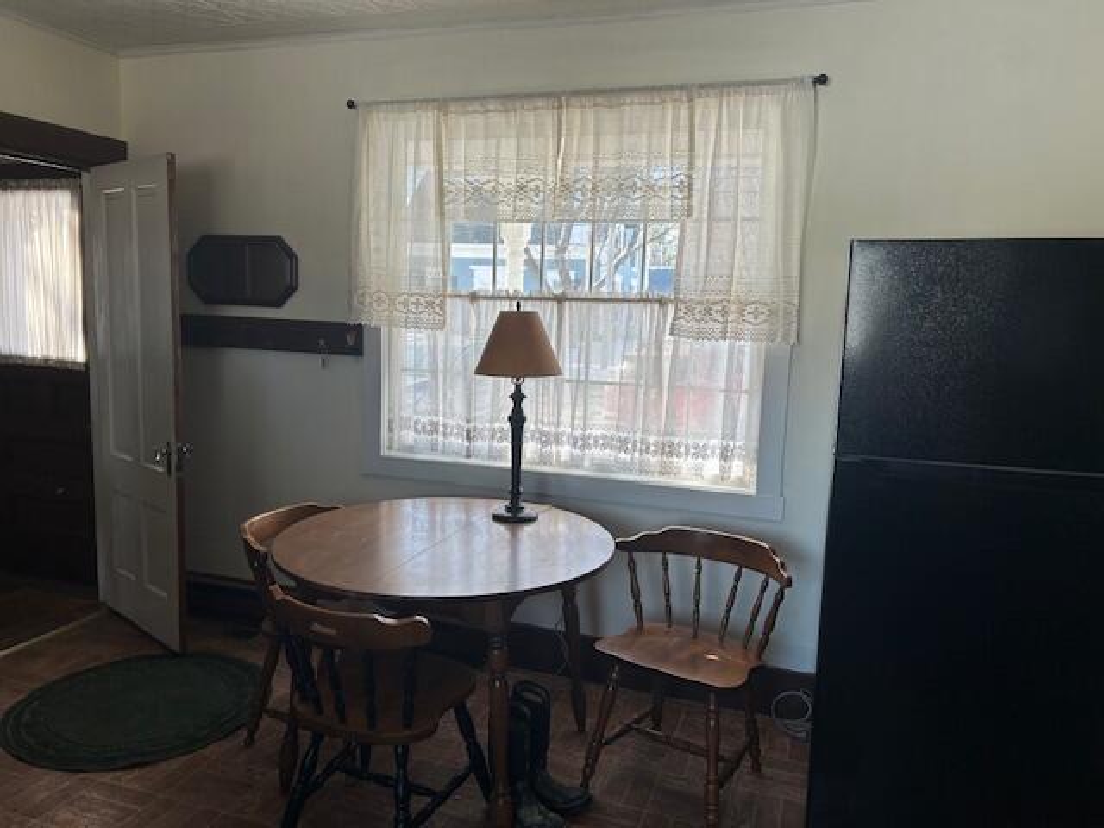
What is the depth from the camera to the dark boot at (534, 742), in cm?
239.6
